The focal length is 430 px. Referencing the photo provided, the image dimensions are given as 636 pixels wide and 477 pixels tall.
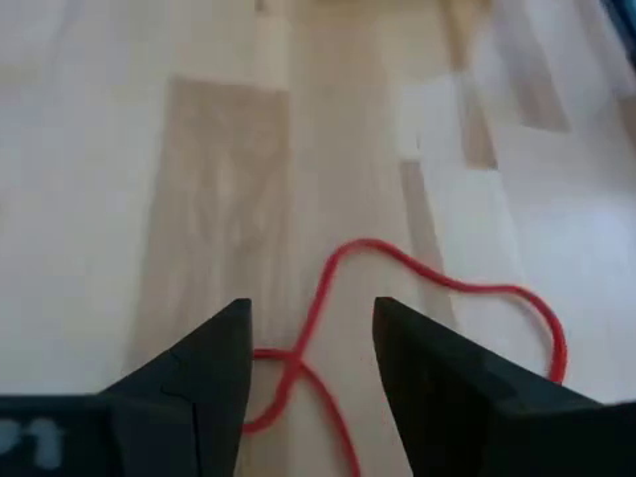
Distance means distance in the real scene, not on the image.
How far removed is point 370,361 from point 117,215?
92 millimetres

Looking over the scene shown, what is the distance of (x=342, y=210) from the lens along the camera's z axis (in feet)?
0.511

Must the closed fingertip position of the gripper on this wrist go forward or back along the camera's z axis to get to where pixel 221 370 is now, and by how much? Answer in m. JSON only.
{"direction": "back", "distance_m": 0.040}

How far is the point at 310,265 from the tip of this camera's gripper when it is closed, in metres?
0.035

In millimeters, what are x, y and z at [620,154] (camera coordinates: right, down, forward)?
(138, -38, 209)

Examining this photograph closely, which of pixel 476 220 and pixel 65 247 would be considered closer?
pixel 65 247

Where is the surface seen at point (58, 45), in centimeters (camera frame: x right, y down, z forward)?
(-10.0, -7.4, 15.6)

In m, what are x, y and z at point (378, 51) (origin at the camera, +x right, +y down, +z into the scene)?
(0.027, -0.086, 0.199)

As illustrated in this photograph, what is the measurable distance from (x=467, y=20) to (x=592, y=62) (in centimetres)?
7.1

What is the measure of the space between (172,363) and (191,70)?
0.134 m

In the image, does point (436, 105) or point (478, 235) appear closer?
point (478, 235)

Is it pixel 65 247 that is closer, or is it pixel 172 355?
pixel 172 355

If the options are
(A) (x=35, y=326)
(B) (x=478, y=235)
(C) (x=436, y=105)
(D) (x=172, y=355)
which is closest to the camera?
(D) (x=172, y=355)

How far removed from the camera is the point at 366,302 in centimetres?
14.2

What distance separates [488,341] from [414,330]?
72 millimetres

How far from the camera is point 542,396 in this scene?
0.207ft

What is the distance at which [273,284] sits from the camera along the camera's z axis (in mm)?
136

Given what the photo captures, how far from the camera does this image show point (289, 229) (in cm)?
14.6

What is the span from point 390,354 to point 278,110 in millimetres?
110

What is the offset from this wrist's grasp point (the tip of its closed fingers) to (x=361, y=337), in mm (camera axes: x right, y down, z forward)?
(13, 11, 26)

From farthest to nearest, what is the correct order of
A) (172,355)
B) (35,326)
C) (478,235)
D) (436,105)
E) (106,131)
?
(436,105)
(478,235)
(106,131)
(35,326)
(172,355)

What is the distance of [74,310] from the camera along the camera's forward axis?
0.382ft

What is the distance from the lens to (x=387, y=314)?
0.320 ft

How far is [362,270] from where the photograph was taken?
147 millimetres

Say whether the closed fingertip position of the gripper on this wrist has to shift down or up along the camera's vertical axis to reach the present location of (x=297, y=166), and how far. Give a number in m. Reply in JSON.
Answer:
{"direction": "up", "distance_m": 0.047}

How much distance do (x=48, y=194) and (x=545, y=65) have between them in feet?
0.765

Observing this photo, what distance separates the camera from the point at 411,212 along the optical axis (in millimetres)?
163
